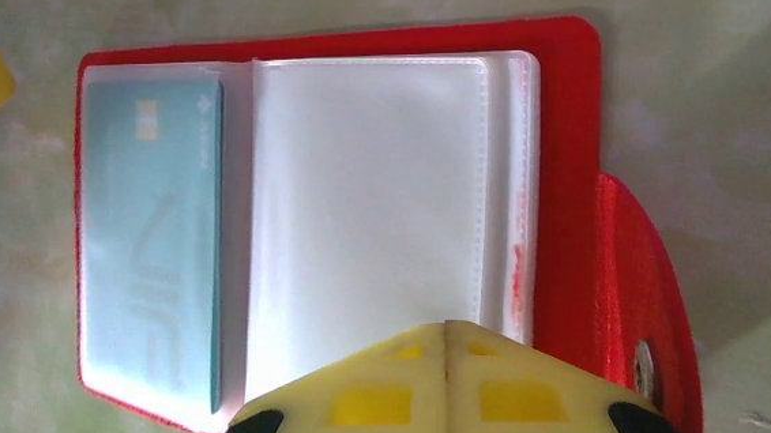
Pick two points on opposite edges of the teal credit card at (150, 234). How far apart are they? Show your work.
Real span ≈ 8.7 cm
Edges: (150, 396), (151, 80)
Apparent span = √((151 - 150)² + (396 - 80)²) = 316 px
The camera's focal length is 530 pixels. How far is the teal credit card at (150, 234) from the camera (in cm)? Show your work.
Distance from the camera = focal length · real span / apparent span = 530 · 8.7 / 316 = 14.6 cm
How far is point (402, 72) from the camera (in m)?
0.114
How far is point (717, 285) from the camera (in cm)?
9.4
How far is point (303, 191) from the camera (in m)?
0.126
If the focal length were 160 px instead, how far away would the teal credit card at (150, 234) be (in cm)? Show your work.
Distance from the camera = focal length · real span / apparent span = 160 · 8.7 / 316 = 4.4 cm
